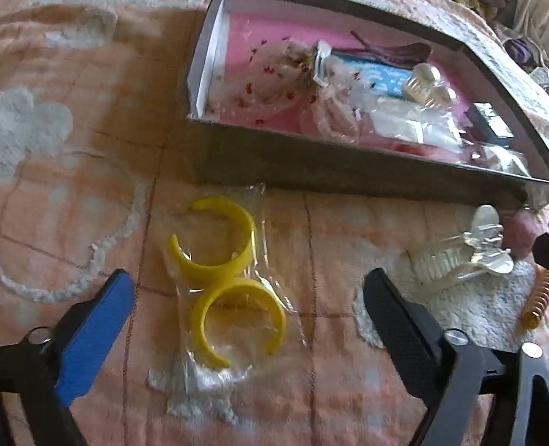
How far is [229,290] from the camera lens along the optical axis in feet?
0.374

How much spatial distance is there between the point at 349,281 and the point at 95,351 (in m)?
0.110

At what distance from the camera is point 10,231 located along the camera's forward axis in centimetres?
10.8

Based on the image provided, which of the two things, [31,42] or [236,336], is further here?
[31,42]

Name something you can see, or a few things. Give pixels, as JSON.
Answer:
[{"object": "clear bag", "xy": [227, 289]}]

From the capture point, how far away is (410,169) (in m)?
0.140

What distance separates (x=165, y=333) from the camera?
0.368ft

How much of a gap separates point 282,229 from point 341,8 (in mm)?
262

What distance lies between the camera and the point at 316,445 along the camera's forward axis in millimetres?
105

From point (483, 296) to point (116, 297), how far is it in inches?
7.86

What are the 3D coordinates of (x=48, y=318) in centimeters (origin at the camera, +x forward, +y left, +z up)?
(10.0, 9.4, -4.3)

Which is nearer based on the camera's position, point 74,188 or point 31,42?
point 74,188

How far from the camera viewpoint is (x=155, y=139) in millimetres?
152

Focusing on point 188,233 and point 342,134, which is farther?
point 342,134

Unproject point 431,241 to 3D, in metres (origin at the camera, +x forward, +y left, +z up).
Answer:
(0.164, -0.092, -0.012)

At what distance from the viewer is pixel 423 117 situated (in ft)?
0.592

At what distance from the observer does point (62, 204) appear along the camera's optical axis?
0.122 meters

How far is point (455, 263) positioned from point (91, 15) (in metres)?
0.335
